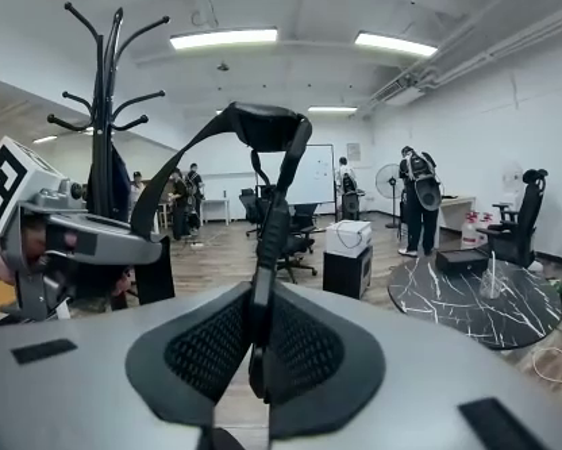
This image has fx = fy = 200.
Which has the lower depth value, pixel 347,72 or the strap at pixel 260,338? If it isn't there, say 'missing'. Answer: The strap at pixel 260,338, by the look of it.
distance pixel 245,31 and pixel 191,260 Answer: Around 3.26 m.
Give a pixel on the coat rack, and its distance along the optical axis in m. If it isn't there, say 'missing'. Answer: 107,102, 0.35 m
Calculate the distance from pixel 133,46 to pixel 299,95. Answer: It comes to 3.89 m.
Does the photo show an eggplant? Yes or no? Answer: no
